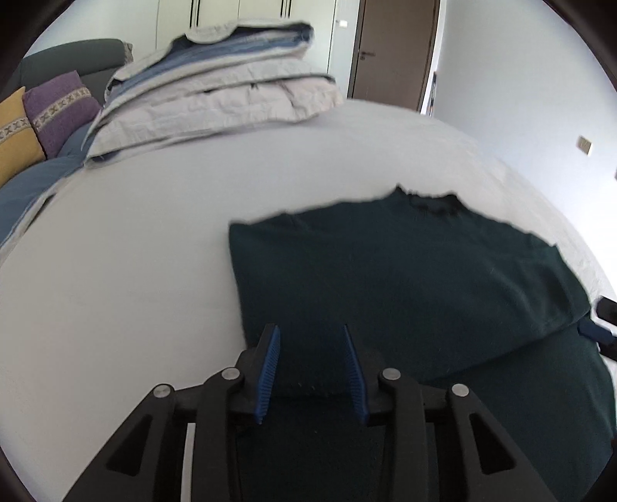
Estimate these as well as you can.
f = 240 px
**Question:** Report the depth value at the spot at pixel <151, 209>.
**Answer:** 254 millimeters

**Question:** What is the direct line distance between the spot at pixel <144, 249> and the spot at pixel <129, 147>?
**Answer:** 430 millimeters

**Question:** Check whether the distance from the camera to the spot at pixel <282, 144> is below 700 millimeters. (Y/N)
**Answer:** Y

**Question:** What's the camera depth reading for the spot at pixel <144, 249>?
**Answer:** 206 millimeters

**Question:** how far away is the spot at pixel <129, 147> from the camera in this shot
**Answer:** 400 millimeters

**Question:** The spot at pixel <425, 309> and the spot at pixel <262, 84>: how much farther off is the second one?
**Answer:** 270 millimeters

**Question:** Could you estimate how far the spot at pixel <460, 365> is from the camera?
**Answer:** 133 millimeters

